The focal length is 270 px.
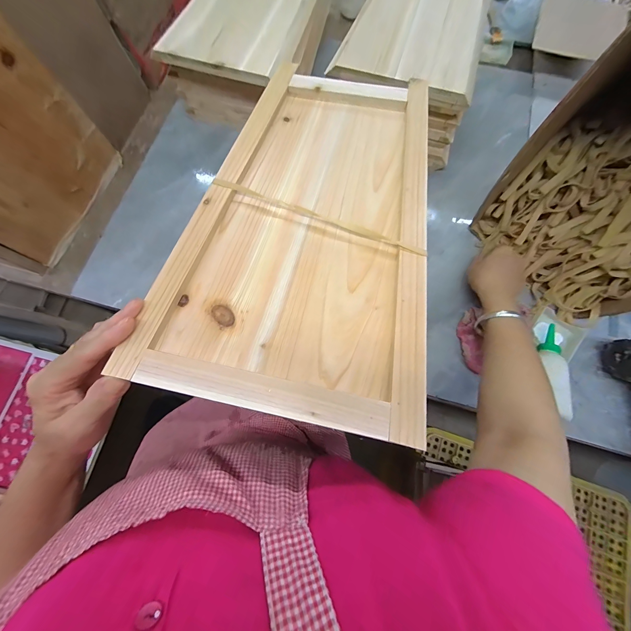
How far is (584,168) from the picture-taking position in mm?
408

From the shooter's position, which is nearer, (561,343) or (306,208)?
(306,208)

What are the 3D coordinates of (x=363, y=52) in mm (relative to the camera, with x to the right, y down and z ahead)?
(83, -456, 468)

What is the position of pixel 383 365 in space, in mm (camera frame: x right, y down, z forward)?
(59, 43, 232)

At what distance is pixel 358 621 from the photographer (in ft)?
0.462

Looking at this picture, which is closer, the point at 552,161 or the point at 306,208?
the point at 306,208

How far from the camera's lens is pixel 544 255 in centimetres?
47.0

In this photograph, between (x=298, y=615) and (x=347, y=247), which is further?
(x=347, y=247)

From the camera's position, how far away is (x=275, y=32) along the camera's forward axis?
48.9 cm

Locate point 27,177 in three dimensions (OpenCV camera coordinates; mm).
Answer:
(-477, -228, 448)

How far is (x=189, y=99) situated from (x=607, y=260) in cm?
80.1

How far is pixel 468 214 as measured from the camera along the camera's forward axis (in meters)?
0.543

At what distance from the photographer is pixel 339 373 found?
22.9 cm

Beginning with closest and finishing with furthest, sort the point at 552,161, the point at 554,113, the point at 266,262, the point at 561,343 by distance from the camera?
the point at 266,262 → the point at 554,113 → the point at 552,161 → the point at 561,343

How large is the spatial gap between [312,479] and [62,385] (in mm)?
223

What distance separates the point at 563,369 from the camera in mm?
408

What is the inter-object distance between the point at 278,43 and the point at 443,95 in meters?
0.306

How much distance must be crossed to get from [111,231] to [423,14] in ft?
2.335

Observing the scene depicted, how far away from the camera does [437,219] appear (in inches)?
21.65

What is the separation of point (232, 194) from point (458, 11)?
1.897ft

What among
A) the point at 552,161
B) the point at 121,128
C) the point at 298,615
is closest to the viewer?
the point at 298,615

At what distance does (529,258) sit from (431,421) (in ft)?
2.448

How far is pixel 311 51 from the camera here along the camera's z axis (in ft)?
1.989
